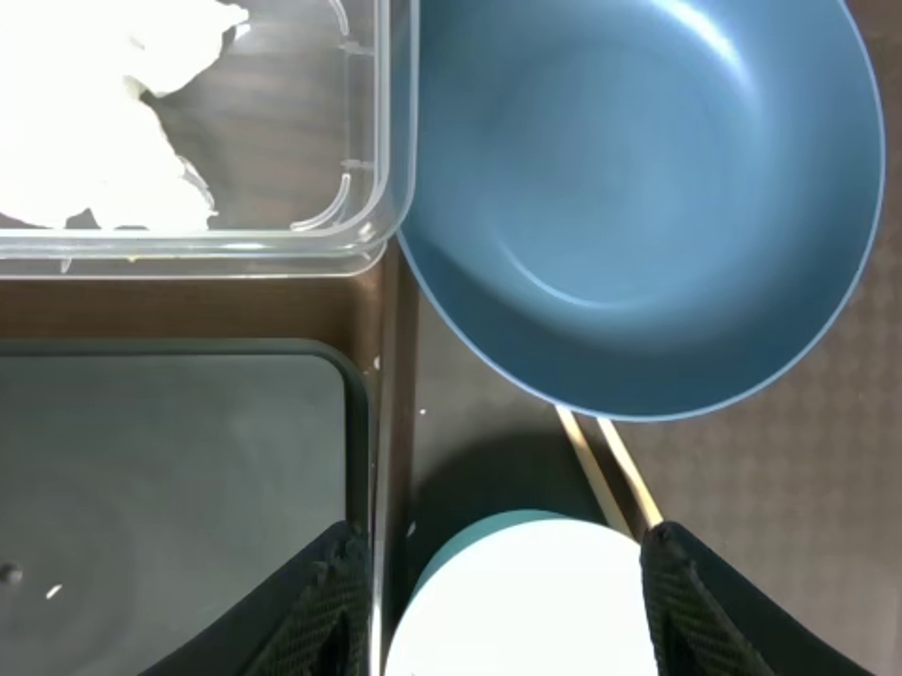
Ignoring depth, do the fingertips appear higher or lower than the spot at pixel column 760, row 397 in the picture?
Lower.
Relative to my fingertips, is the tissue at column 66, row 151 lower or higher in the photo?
Higher.
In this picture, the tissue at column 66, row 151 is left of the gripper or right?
Left.
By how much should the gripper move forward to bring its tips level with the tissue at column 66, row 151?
13.5 cm.
